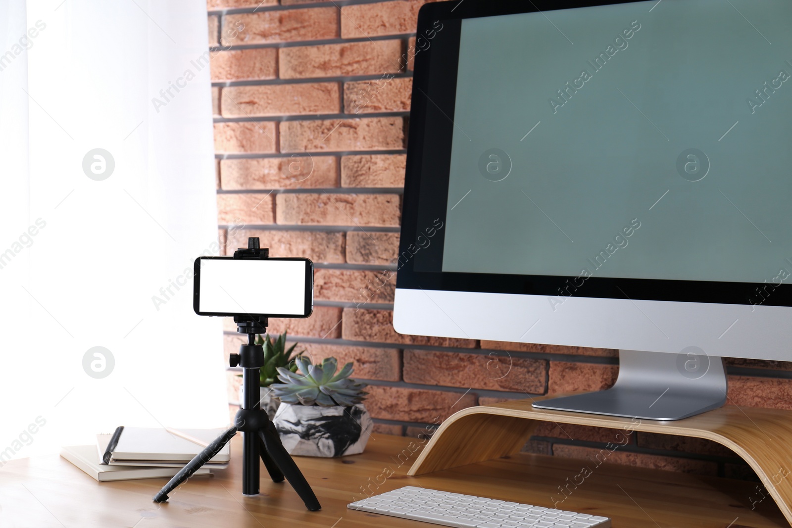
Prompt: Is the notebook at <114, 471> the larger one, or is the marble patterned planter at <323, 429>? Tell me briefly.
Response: The bigger one is the notebook.

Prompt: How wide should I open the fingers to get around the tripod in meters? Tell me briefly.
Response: About 0.17 m, judging by the image.

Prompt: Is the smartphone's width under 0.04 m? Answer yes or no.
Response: no

